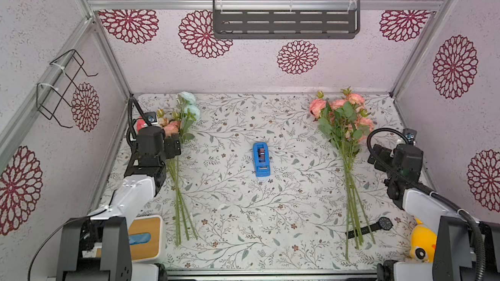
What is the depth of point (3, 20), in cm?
64.4
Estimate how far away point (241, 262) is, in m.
0.81
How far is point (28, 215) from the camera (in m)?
0.72
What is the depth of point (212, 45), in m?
1.10
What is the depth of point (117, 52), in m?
1.10
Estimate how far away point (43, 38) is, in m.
0.77
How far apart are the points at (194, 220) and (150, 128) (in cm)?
34.8
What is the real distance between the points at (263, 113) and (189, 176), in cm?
39.8
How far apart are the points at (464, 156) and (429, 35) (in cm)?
44.6
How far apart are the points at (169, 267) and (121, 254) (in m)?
0.42
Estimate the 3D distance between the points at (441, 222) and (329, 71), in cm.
81.9
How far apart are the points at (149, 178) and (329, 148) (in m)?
0.68
